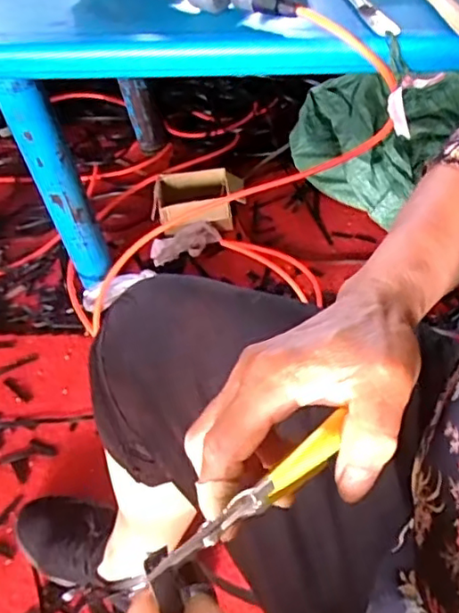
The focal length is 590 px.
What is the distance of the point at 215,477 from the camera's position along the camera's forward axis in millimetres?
254

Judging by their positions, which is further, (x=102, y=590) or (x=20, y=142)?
(x=20, y=142)

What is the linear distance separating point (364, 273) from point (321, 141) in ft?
3.082

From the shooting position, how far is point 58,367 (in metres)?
0.977

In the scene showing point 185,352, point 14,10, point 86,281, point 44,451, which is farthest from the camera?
point 86,281

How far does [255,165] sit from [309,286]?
355 mm

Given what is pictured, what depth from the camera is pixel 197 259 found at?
1.093 meters

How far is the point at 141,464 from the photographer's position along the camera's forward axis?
0.504 meters

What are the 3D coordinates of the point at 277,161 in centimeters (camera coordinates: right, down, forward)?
(10.4, -31.6, 125.5)

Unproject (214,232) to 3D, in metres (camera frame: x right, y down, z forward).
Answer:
(-0.028, -0.140, 1.105)

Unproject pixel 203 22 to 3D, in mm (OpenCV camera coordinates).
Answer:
(-30, -312, 624)

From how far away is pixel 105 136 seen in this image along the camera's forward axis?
140.2cm

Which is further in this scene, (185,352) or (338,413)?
(185,352)

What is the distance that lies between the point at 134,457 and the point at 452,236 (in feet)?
1.032

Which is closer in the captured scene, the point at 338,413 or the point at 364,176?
the point at 338,413

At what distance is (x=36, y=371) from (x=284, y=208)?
1.744 ft

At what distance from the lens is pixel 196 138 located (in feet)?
4.376

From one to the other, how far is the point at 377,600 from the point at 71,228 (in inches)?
29.34

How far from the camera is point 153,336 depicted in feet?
1.434

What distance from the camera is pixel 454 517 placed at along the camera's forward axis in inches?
9.90

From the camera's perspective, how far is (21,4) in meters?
0.696

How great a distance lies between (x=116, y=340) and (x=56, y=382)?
538 mm

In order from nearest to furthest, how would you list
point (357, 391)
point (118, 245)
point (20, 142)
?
point (357, 391)
point (20, 142)
point (118, 245)
